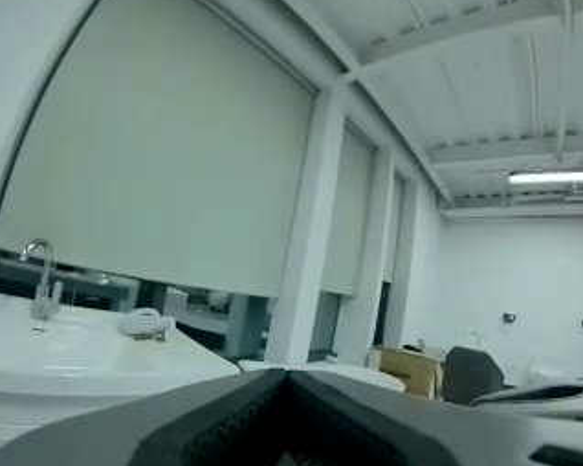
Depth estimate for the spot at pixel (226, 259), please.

Roughly 4.9ft from the viewpoint.

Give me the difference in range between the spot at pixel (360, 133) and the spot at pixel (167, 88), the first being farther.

Estimated 4.5ft.

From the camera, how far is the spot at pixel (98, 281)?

Estimated at 4.8ft.

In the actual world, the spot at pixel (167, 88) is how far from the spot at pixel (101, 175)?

That's roughly 1.8ft.

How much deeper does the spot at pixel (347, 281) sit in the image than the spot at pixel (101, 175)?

The spot at pixel (347, 281) is farther by 4.7ft.

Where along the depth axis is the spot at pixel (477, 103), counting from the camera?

Approximately 7.4ft.

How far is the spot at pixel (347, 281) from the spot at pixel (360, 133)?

Close to 4.7ft.

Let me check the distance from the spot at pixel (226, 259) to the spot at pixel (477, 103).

About 8.7ft apart.

